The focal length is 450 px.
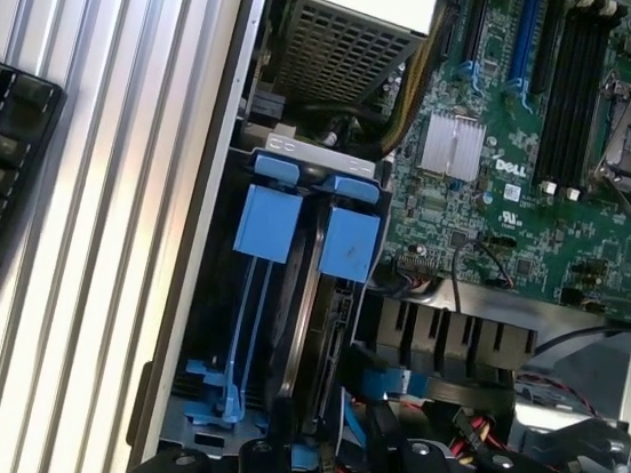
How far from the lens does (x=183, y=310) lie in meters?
0.148

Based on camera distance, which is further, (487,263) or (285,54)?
(487,263)

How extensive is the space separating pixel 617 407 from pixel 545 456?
6.9 cm

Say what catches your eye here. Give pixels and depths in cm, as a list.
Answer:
- disk (334, 342): 17.8 cm
- green board (524, 186): 34.6 cm

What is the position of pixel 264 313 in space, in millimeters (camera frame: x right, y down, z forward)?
(-24, 36, 209)

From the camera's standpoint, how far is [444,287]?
13.50 inches

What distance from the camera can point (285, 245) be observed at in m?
0.170

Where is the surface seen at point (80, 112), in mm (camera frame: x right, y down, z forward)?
(-160, -85, 298)

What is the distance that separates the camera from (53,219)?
294mm

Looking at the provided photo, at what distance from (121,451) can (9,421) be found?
0.077m

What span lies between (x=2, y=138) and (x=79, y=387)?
0.558ft

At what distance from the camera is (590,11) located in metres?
0.348

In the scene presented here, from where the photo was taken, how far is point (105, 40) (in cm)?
30.2

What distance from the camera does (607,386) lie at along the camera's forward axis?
0.280 m

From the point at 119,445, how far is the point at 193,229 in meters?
0.238

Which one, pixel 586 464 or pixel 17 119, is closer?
pixel 586 464

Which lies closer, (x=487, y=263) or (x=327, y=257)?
(x=327, y=257)

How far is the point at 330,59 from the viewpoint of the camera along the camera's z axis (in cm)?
20.8
